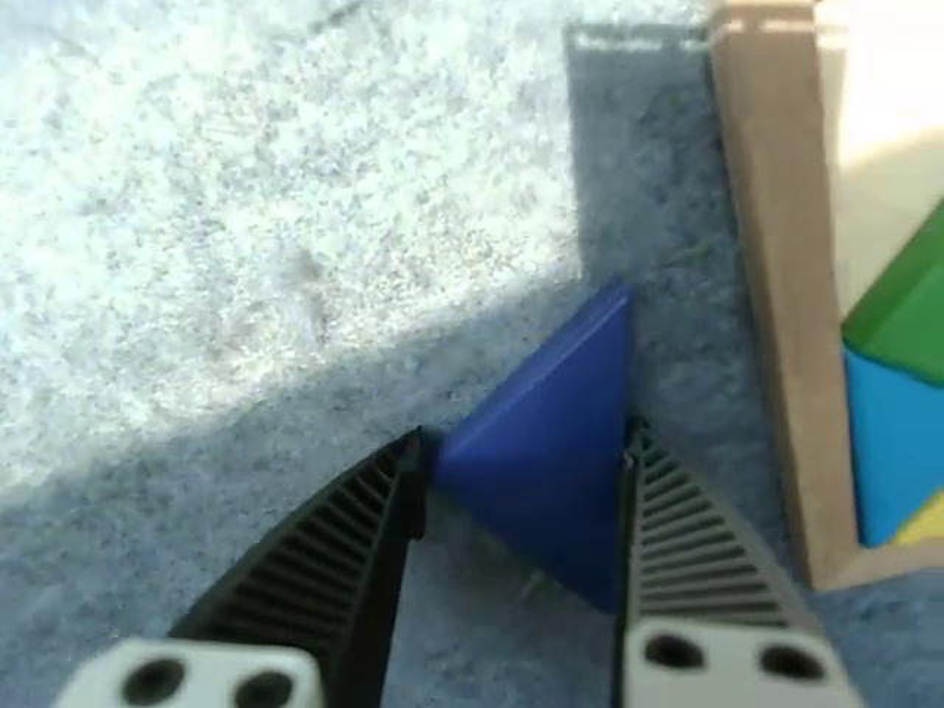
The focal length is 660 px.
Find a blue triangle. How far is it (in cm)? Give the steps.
Location: (555, 459)
Edge pixels: (445, 436), (624, 447)
Apparent size = sqrt((624 - 445)^2 + (447 - 436)^2) = 179 px
True size ≈ 3.1 cm
Distance from the camera = focal length * true size / apparent size = 660 * 3.1 / 179 = 11.4 cm
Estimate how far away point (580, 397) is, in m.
0.110
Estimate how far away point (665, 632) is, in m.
0.076
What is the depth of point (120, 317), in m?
0.107
